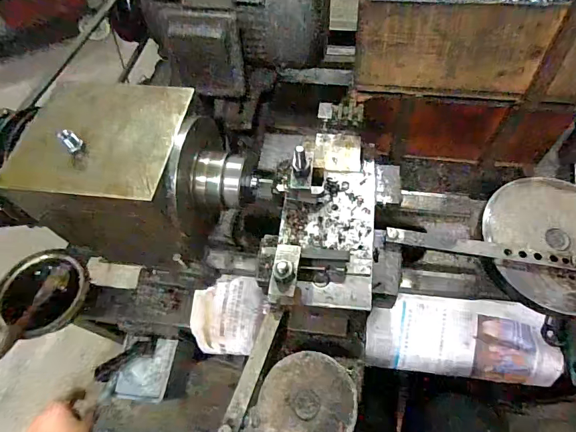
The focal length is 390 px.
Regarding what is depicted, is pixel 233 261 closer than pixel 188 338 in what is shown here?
Yes

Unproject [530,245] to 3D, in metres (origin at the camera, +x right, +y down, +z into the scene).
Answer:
(0.313, 0.037, 0.488)

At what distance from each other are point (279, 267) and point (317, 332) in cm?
11.9

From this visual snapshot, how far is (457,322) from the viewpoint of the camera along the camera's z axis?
56.6 cm

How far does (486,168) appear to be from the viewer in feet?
2.240

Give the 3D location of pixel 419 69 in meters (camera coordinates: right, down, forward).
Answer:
(0.193, -0.214, 0.545)

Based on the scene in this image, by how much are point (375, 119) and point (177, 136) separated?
13.75 inches

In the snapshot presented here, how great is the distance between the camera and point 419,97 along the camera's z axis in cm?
59.0

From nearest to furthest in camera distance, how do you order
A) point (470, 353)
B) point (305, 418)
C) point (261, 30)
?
1. point (305, 418)
2. point (470, 353)
3. point (261, 30)

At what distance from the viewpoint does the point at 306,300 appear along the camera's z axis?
0.431m

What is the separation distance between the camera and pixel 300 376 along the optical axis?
0.425 m

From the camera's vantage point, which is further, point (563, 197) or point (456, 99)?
point (456, 99)

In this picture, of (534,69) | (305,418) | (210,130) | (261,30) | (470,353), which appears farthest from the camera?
(210,130)

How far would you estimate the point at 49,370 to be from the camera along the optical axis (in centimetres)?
126.8

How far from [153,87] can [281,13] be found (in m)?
0.277

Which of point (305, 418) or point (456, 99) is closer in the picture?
point (305, 418)

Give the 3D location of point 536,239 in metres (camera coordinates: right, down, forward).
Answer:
(0.324, 0.031, 0.491)

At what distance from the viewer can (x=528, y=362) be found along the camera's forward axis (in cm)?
55.0

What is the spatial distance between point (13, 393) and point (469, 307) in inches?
49.86

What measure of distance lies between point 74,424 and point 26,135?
0.375 meters

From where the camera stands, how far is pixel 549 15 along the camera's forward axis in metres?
0.447

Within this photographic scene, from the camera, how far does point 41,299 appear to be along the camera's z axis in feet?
2.067

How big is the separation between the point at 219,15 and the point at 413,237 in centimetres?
44.2
